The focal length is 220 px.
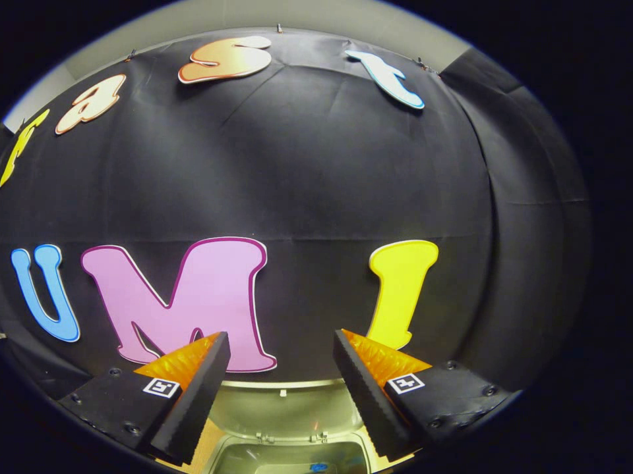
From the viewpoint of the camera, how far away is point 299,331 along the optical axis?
32.1 centimetres

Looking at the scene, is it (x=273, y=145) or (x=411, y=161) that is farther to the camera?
(x=411, y=161)

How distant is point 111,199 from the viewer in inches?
8.49

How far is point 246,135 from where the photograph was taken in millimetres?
275

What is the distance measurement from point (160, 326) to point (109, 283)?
0.127 metres

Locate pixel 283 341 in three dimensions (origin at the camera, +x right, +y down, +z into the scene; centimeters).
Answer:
(-4.8, 20.1, 31.7)

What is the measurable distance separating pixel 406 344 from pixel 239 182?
50.4 cm

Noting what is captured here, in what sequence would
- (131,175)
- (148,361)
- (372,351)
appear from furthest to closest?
(148,361) > (131,175) > (372,351)

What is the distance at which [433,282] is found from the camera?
1.267 ft

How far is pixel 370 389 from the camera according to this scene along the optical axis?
0.222ft

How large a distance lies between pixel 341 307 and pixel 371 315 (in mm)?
69

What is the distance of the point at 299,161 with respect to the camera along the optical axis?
0.297 meters

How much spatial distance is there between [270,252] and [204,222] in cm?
10.8

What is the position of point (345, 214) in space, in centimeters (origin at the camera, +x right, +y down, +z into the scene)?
(4.4, -3.8, 31.9)

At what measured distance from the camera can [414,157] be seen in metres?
0.351

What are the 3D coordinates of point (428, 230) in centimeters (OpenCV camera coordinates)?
(21.6, -1.5, 36.6)

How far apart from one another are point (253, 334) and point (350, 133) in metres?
0.411

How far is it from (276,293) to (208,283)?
0.104 metres

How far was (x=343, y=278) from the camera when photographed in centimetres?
32.9

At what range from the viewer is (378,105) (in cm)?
33.3

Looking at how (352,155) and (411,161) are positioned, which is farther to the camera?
(411,161)

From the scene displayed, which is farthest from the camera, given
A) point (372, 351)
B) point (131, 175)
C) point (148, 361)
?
point (148, 361)
